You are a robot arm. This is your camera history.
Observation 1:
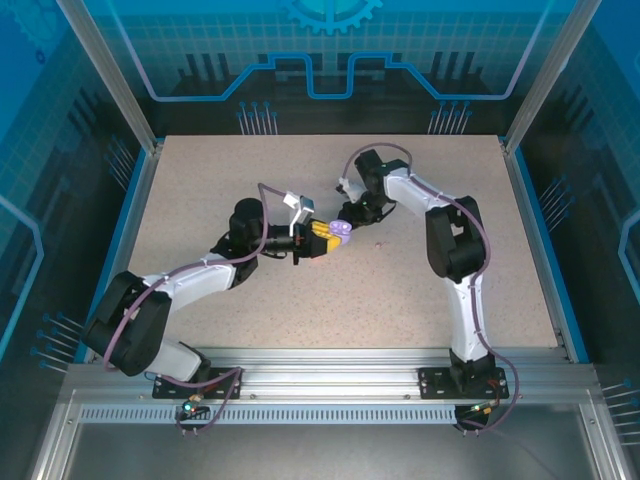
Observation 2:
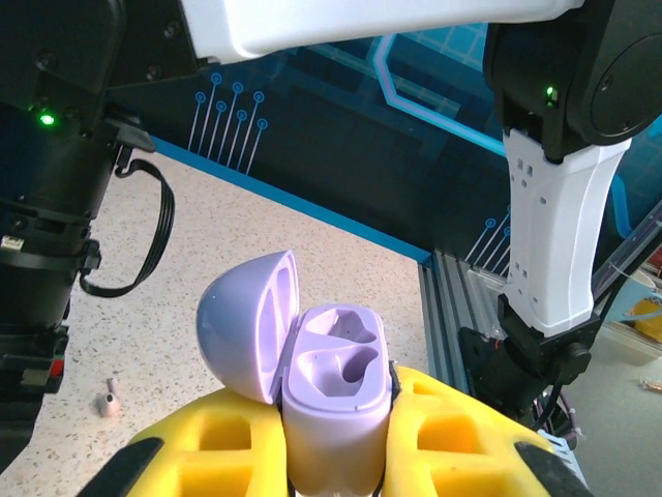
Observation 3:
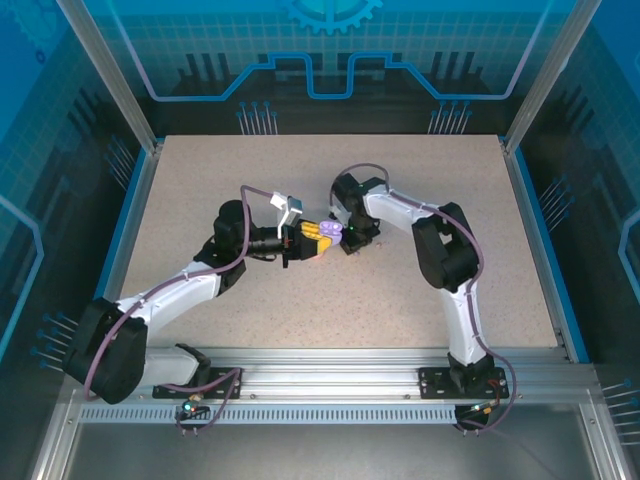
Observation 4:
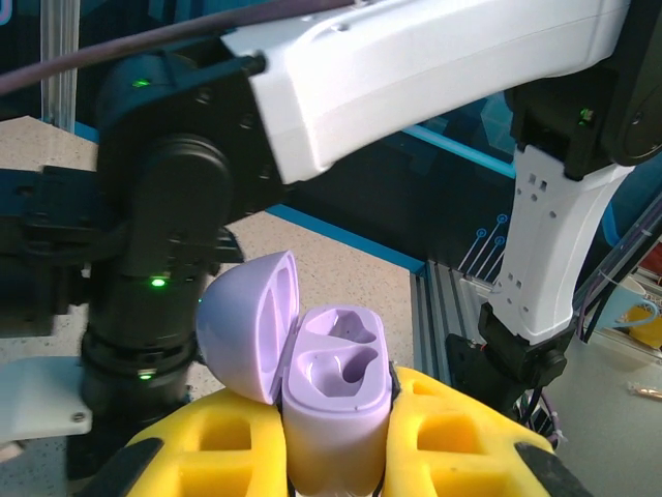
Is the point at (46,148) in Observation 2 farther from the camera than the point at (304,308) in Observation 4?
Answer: No
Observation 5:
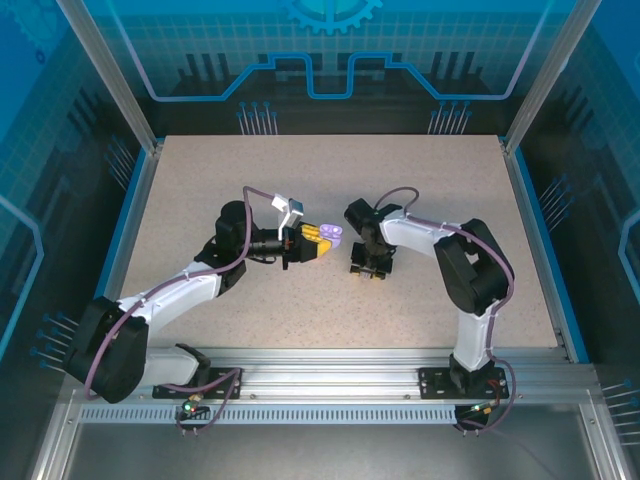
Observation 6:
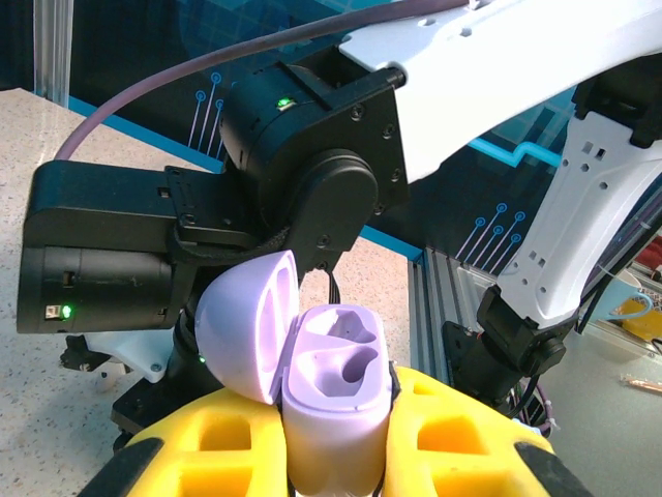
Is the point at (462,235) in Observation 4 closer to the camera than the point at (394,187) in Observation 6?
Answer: No
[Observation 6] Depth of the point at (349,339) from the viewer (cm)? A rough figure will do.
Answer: ~10 cm
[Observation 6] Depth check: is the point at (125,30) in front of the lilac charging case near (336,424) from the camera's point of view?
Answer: No
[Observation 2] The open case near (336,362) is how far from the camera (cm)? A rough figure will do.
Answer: ~8 cm
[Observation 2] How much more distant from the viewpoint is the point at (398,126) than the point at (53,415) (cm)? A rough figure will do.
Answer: ~37 cm
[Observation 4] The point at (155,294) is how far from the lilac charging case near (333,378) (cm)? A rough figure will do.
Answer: ~12 cm
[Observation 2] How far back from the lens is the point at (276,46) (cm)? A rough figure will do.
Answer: ~17 cm
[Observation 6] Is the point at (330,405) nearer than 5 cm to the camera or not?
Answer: No
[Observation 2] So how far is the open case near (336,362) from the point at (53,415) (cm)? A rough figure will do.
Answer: ~29 cm
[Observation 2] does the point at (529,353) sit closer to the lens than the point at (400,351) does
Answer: Yes
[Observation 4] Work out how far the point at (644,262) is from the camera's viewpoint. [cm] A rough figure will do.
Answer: ~108 cm
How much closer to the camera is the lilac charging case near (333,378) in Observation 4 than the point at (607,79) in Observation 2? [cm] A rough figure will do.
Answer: 13 cm
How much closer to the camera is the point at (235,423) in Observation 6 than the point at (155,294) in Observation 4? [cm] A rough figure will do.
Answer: 10 cm
